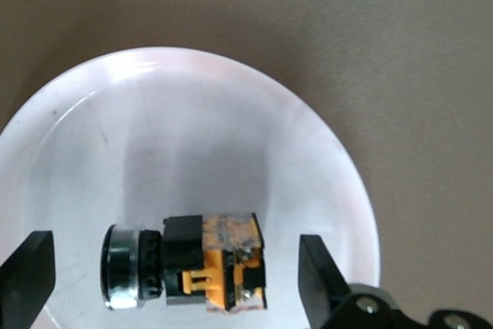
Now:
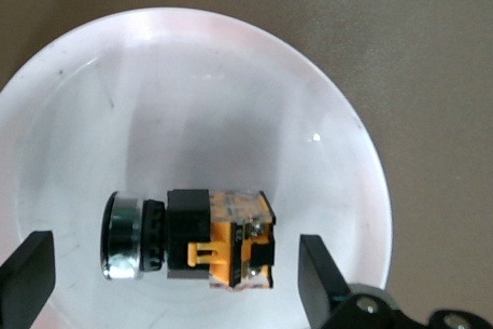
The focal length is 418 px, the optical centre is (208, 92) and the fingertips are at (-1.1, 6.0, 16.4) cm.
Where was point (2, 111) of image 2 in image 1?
[3, 153]
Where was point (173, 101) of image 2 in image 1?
[163, 133]
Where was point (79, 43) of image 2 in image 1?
[69, 85]
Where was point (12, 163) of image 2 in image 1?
[16, 201]
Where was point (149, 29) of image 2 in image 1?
[134, 67]
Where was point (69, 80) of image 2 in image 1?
[63, 119]
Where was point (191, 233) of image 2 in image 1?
[185, 261]
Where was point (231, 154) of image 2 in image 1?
[222, 179]
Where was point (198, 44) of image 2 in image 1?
[182, 78]
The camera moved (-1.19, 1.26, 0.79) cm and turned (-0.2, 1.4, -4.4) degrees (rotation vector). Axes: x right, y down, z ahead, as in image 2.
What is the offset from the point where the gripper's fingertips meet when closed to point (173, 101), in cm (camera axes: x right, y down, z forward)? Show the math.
Match in image 1: (163, 133)
Lens distortion: small
Corrected for the turn = (163, 133) rotated by (0.2, -1.4, 4.4) degrees = (150, 128)
Shift in y = 128 - 101 = 27 px
Pixels from centre = 128 - 92 = 36 px
Depth = (focal length * move down - pixels from centre * move ahead) / shift = (418 * 1.26 - 36 * 0.79) / 27 = (526.68 - 28.44) / 27 = 498.24 / 27 = 18.5 cm
Right of the camera = (x - centre x) * depth / focal length = (173 - 208) * 18.5 / 418 = -1.5 cm
Down from the camera = (y - centre y) * depth / focal length = (101 - 92) * 18.5 / 418 = 0.4 cm
Offset = (right, down, depth) - fingertips = (-1.5, 0.4, 18.5) - (-1.1, 6.0, 16.4) = (-0.4, -5.6, 2.1) cm
Is that point where the fingertips would close? no
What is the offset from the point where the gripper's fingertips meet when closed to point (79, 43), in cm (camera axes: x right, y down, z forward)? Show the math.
Match in image 1: (69, 85)
Lens distortion: small
Corrected for the turn = (69, 85) rotated by (0.2, -1.4, 4.4) degrees = (59, 72)
Shift in y = 72 - 43 = 29 px
Pixels from centre = 72 - 92 = -20 px
Depth = (focal length * move down - pixels from centre * move ahead) / shift = (418 * 1.26 - (-20) * 0.79) / 29 = (526.68 - (-15.8)) / 29 = 542.48 / 29 = 18.7 cm
Right of the camera = (x - centre x) * depth / focal length = (79 - 208) * 18.7 / 418 = -5.8 cm
Down from the camera = (y - centre y) * depth / focal length = (43 - 92) * 18.7 / 418 = -2.2 cm
Offset = (right, down, depth) - fingertips = (-5.8, -2.2, 18.7) - (-1.1, 6.0, 16.4) = (-4.7, -8.2, 2.3) cm
Is that point where the fingertips would close? no
